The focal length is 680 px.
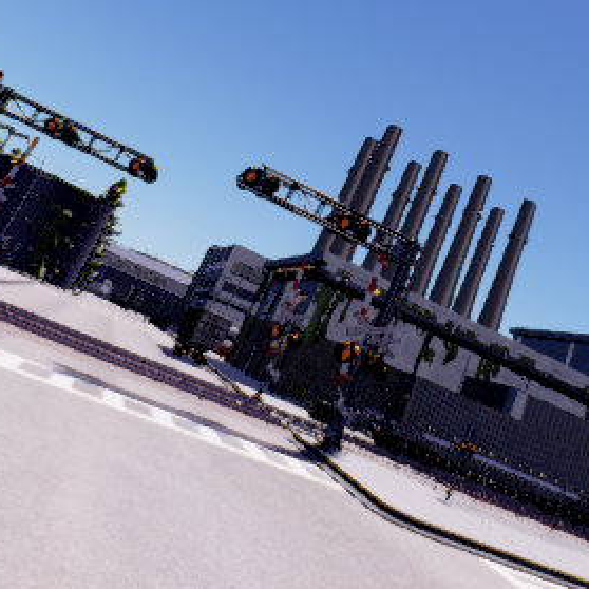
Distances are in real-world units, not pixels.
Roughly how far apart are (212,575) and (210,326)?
4105 cm

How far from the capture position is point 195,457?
54.6 feet

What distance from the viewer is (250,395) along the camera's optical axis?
3807 centimetres

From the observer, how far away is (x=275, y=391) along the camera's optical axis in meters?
51.2

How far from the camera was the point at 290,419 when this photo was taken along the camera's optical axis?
111ft

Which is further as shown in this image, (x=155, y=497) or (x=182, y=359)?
(x=182, y=359)

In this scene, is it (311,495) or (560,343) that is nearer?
(311,495)

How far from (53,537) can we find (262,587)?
105 inches

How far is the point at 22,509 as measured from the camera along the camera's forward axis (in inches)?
359

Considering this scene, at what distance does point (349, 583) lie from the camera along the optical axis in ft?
37.2

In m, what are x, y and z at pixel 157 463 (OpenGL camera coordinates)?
(-2.43, -3.07, -14.44)

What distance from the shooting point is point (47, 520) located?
908 centimetres

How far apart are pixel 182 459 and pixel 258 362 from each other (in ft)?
148

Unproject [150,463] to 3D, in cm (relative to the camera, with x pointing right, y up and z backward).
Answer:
(-251, -302, -1422)

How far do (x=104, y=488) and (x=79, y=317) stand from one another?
134 ft

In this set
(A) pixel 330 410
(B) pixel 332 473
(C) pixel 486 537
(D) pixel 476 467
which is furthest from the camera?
(A) pixel 330 410

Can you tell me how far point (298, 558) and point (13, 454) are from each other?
178 inches

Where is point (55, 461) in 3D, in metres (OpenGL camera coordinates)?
(-3.46, -2.39, -11.76)

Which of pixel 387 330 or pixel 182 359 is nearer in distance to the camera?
pixel 387 330

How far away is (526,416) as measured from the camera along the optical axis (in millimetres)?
47406

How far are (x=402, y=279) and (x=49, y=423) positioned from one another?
17044 millimetres

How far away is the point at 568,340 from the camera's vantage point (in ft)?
226

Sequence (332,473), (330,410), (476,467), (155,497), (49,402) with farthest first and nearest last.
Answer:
(330,410) > (476,467) > (332,473) > (49,402) > (155,497)
